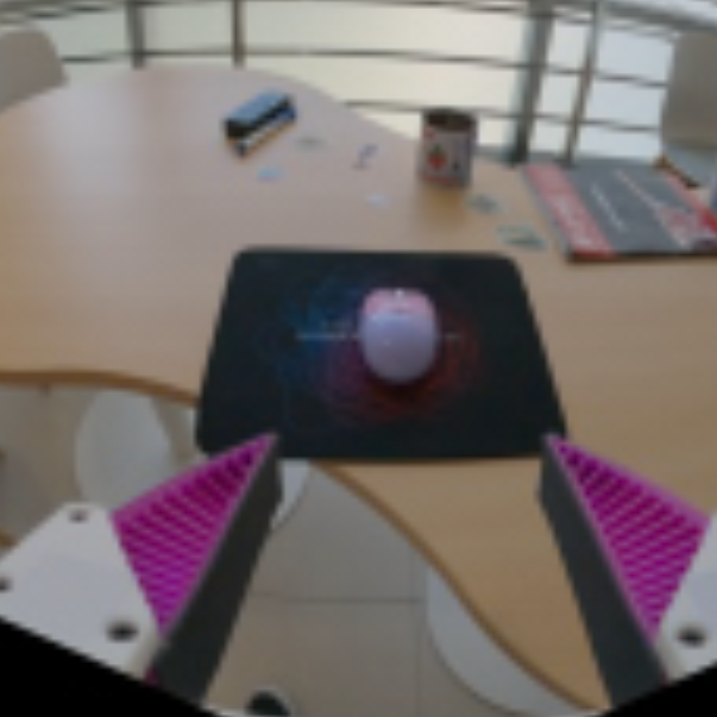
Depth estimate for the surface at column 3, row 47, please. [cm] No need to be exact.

Maybe 105 cm.

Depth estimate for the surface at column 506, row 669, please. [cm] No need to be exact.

Maybe 93 cm.

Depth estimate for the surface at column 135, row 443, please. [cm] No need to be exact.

Maybe 126 cm.

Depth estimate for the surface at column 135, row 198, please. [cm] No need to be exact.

Maybe 64 cm.

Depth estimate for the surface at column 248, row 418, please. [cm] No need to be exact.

Maybe 44 cm.

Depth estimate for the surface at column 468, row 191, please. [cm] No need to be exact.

Maybe 67 cm.

